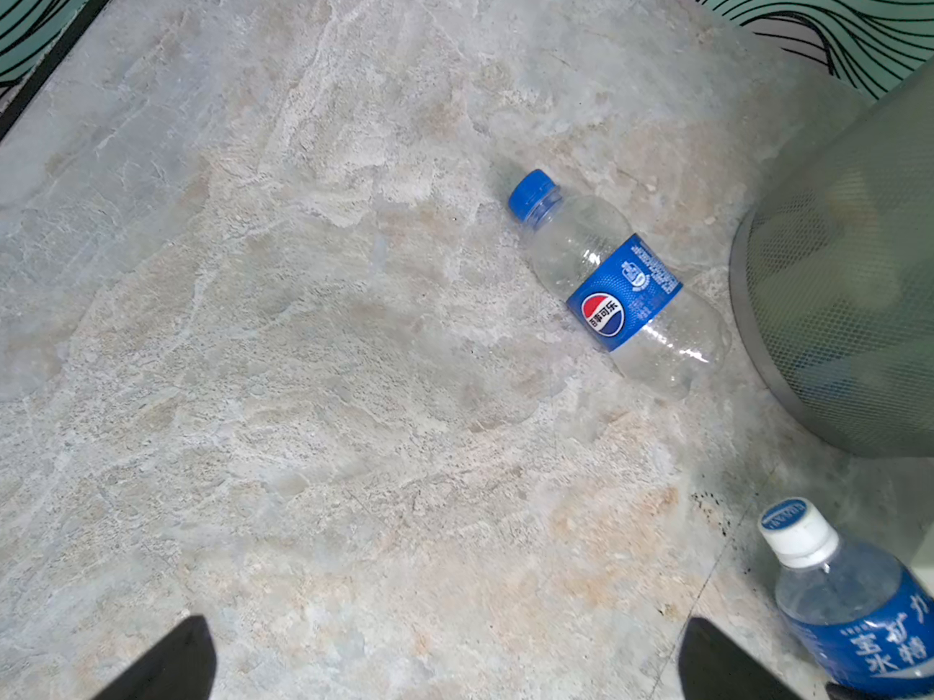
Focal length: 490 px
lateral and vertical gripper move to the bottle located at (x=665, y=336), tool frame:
128 millimeters right / 26 millimeters down
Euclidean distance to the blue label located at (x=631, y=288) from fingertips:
231 millimeters
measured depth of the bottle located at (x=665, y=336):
278 millimeters
